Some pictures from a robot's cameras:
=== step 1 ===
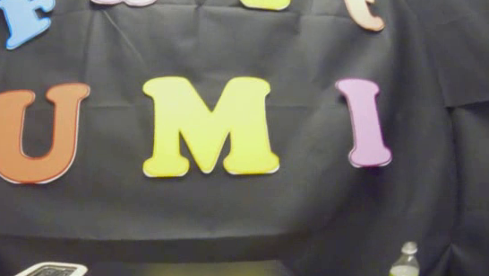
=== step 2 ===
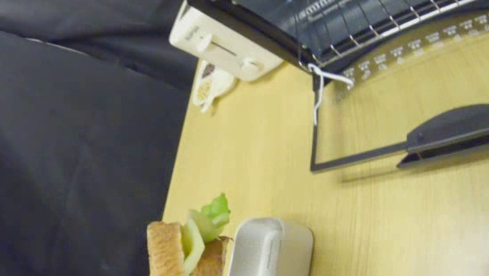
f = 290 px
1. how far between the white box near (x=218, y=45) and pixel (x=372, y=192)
11.2 inches
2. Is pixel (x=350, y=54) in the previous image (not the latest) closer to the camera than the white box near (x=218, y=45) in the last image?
no
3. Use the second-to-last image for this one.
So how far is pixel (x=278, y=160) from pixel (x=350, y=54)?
19.6 inches
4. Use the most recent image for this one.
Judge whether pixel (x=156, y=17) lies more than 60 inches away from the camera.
no
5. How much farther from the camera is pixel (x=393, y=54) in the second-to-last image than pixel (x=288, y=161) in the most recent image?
21.2 inches
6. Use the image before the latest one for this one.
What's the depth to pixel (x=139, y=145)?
25.9 inches
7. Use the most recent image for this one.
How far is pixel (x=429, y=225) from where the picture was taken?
7.4 inches
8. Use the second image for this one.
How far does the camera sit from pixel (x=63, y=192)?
26.9 inches
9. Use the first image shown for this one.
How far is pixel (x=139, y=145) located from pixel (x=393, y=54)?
35.8 inches
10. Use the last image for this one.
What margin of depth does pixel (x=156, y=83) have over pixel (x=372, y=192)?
24.3 inches
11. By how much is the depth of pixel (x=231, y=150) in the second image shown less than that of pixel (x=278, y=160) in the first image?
10.7 inches
